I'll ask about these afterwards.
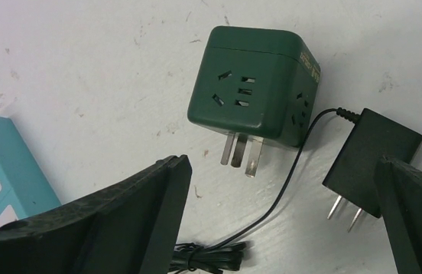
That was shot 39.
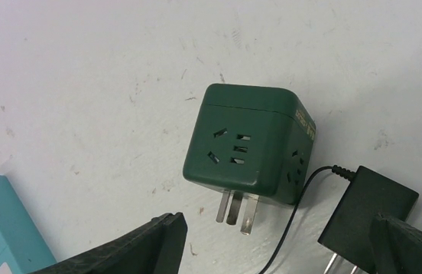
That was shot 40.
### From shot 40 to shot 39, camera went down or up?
Down

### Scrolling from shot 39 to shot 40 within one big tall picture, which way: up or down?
Up

